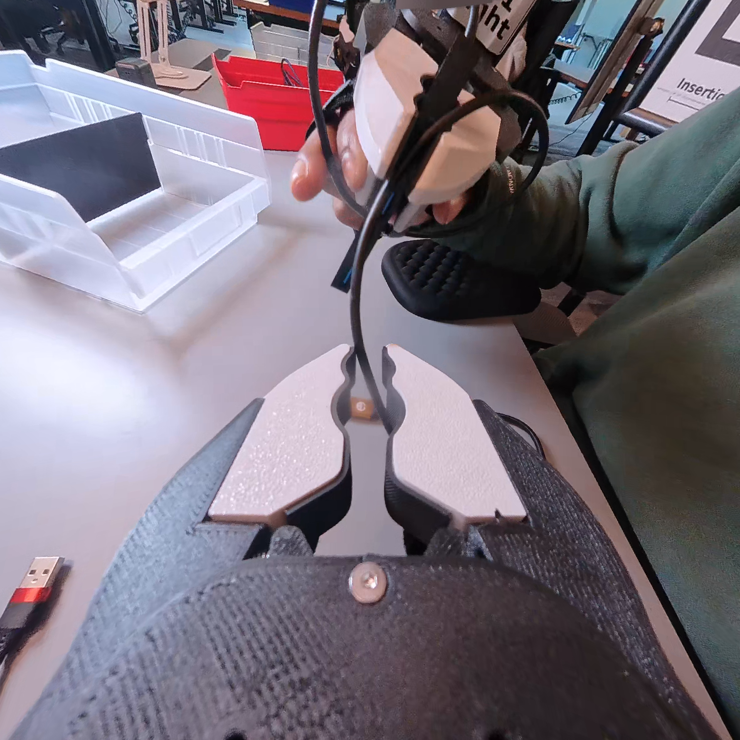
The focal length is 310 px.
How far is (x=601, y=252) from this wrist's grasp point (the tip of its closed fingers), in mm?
310

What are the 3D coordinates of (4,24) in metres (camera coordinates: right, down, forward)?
(-2.317, -2.192, 1.970)

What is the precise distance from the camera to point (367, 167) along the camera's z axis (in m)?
0.14

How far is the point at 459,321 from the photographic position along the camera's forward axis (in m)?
0.33

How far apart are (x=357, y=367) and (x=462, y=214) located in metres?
0.16

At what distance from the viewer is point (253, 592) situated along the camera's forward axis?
0.05m

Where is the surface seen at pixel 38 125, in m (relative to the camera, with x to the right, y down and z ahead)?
(-0.387, -0.286, 0.363)

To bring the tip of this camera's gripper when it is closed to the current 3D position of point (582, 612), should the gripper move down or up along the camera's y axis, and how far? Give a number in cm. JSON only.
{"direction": "down", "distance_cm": 4.8}

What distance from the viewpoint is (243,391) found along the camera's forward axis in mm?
235

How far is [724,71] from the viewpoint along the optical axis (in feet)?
1.39

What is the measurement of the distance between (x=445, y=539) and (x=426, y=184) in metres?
0.11

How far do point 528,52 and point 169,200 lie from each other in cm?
151.6

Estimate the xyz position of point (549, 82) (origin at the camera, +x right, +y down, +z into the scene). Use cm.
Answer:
(156.7, -251.0, 271.2)

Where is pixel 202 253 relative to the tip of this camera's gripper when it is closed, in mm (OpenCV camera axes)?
(-155, -100, 145)

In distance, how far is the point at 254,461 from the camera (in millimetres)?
75

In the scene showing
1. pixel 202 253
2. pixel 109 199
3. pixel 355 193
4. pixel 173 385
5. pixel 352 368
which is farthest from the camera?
pixel 109 199

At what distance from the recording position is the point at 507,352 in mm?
307

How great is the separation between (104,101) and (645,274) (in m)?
0.60

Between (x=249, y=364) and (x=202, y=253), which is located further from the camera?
(x=202, y=253)

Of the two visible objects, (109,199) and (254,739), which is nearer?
(254,739)

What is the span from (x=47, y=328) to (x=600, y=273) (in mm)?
509

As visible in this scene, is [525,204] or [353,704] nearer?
[353,704]

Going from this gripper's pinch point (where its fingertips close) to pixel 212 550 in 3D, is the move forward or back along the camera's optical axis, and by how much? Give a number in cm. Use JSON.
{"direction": "back", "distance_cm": 8.7}

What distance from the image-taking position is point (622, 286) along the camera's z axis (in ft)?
1.07

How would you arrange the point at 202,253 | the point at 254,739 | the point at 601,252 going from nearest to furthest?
the point at 254,739, the point at 202,253, the point at 601,252

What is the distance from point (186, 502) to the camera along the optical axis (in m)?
0.07

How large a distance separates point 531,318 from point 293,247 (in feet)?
1.17
